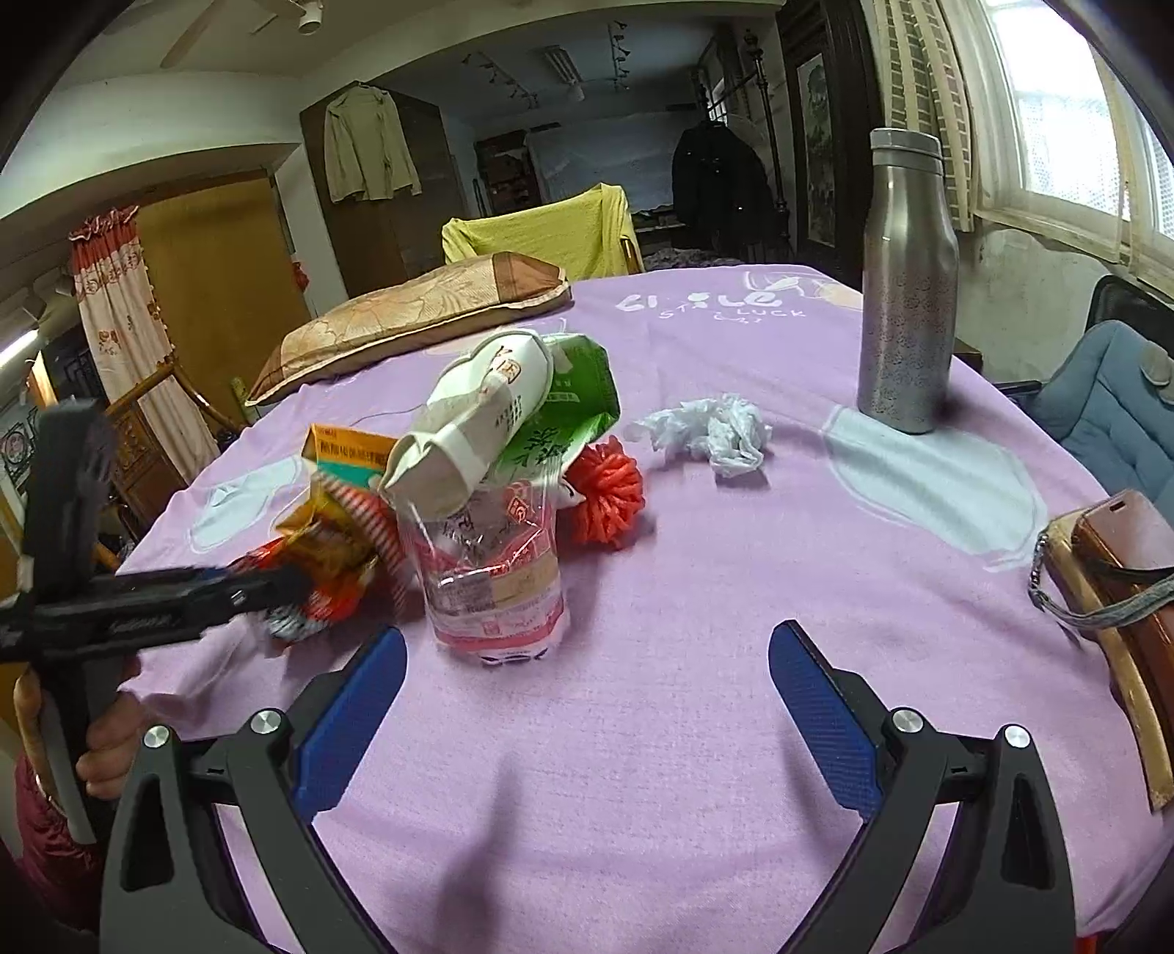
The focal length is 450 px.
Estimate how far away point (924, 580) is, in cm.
16.8
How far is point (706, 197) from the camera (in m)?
2.009
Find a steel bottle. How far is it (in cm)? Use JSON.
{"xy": [907, 293], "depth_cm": 21.5}
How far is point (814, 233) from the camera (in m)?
1.576
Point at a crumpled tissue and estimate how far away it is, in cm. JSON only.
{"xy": [712, 433], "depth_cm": 26.0}
